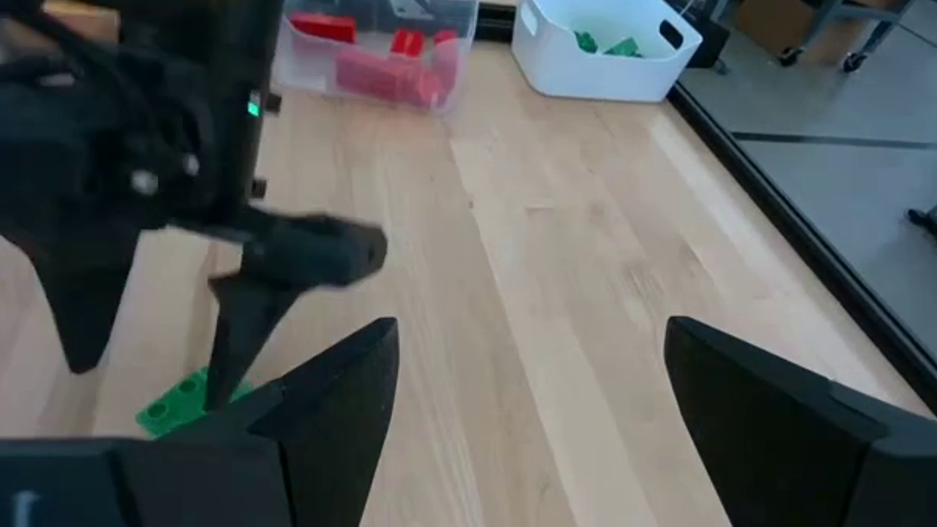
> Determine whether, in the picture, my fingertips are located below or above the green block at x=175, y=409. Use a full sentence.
The fingertips appear above the green block at x=175, y=409 in the picture.
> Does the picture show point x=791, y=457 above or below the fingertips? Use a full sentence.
In the picture, point x=791, y=457 is below the fingertips.
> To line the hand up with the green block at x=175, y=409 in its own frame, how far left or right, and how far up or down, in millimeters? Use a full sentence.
The alignment correction needed for the green block at x=175, y=409 in the gripper's own frame is 164 millimeters left and 106 millimeters down.
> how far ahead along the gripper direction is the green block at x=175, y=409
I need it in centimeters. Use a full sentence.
The green block at x=175, y=409 lies ahead of the gripper tips, along the gripper axis, by 10.9 centimeters.
